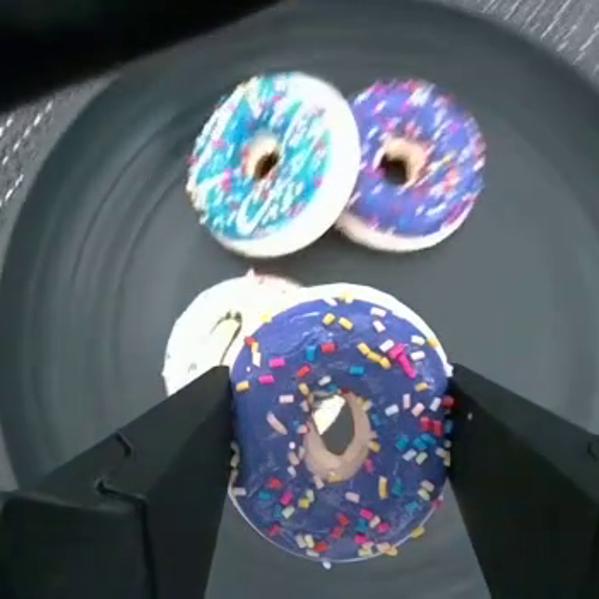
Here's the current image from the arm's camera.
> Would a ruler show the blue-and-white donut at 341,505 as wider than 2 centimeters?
yes
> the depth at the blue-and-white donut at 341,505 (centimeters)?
roughly 9.4 centimeters
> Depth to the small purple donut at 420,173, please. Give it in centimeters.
roughly 16.6 centimeters
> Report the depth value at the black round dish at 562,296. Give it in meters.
roughly 0.182 meters
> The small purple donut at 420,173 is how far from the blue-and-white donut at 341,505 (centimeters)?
roughly 10.7 centimeters
